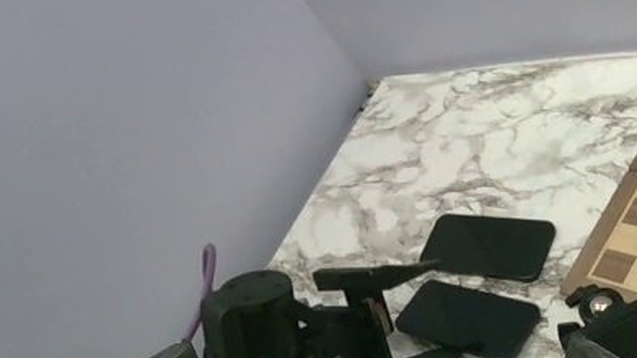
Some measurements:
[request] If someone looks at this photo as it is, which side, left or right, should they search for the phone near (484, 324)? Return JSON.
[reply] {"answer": "right"}
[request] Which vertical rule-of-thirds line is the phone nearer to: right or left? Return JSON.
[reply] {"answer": "right"}
